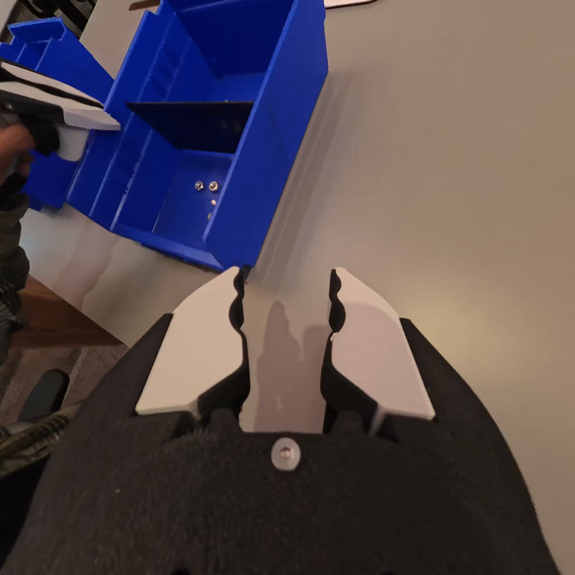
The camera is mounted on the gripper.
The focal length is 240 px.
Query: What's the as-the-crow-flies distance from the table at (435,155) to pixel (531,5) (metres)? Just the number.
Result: 0.164
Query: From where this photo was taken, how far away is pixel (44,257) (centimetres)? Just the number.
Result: 45.0
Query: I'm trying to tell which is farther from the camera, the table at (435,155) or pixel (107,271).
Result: pixel (107,271)
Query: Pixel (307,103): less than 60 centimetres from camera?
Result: yes
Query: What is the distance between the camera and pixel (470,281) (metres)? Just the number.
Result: 0.205
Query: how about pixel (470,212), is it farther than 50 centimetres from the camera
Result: no
